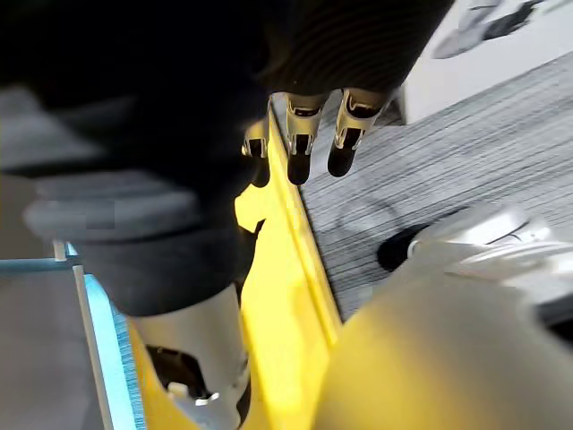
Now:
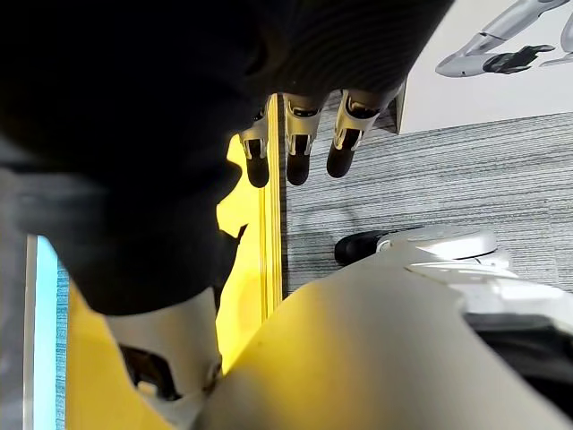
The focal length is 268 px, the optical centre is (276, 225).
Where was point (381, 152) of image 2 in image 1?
[395, 148]
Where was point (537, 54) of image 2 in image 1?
[533, 6]
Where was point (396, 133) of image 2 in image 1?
[404, 124]
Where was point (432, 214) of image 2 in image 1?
[471, 193]
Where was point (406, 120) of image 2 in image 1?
[412, 110]
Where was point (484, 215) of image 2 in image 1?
[528, 177]
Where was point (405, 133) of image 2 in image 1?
[413, 122]
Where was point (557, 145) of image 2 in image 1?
out of view
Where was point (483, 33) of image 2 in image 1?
[475, 8]
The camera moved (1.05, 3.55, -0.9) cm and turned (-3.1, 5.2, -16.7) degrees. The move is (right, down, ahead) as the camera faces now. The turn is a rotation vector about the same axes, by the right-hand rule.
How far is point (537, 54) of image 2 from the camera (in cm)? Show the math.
Same point in image 1: (533, 6)
Lens distortion: too large to triangulate
Depth by eye ≈ 30.8 cm
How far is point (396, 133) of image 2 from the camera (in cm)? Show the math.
Same point in image 1: (404, 124)
Lens distortion: small
Corrected for the turn = (404, 124) rotated by (3.1, -5.2, 16.7) degrees = (402, 149)
Shift in y = 149 - 133 = 16 px
Pixels from centre = 149 - 225 = -76 px
Depth = (focal length · move down - pixels from centre · move ahead) / shift = (268 · 3.55 - (-76) · (-0.9)) / 16 = (951.4 - 68.4) / 16 = 883 / 16 = 55.2 cm
